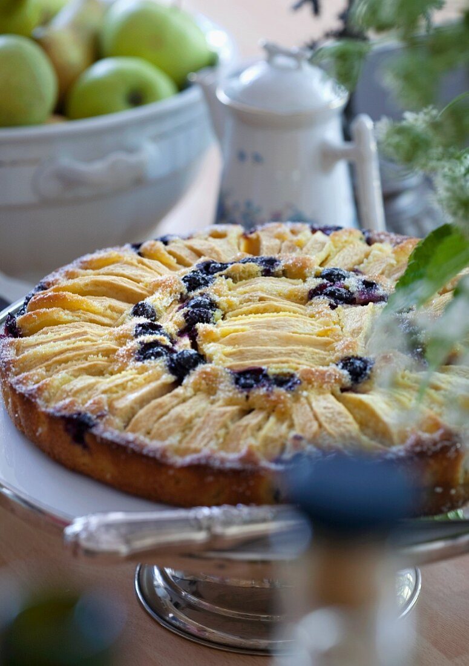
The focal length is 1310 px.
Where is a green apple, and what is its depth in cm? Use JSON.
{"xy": [117, 87], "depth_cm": 108.1}
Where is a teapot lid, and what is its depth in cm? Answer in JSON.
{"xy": [282, 85], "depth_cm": 101.8}
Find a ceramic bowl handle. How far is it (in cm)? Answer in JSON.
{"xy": [95, 174], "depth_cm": 104.9}
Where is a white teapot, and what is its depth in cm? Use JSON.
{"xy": [290, 146], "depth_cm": 102.6}
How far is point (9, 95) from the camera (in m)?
1.043
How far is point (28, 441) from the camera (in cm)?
74.6
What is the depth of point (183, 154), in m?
1.124
